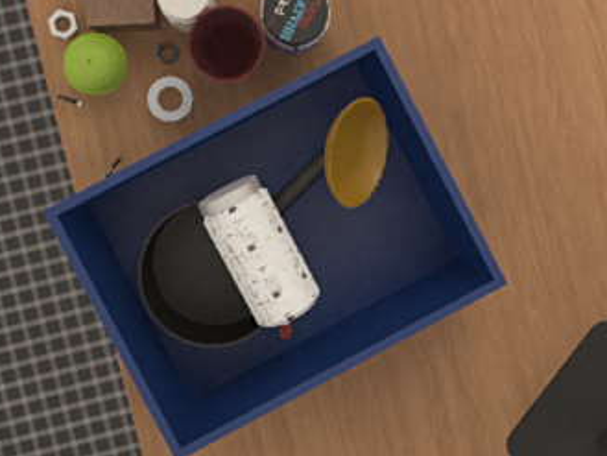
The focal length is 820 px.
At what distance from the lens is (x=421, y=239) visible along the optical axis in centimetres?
105.1

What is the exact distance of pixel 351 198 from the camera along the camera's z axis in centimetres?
89.6

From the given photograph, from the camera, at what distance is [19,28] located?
6.034ft

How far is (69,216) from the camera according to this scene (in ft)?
2.96

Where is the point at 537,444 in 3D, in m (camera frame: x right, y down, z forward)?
(0.299, 0.273, 1.080)

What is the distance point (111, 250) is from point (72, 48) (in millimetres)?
250

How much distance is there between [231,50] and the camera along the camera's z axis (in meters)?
1.01

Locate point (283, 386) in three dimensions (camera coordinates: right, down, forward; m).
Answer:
(-0.022, 0.171, 0.913)

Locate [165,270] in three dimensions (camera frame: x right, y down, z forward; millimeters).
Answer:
(-173, 52, 1033)

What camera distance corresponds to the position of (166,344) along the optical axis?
1.05 metres

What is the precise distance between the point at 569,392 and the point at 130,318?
563 millimetres

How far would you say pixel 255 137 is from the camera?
1.03 m

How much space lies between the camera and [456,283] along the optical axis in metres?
0.95

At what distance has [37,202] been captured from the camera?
1.88 metres
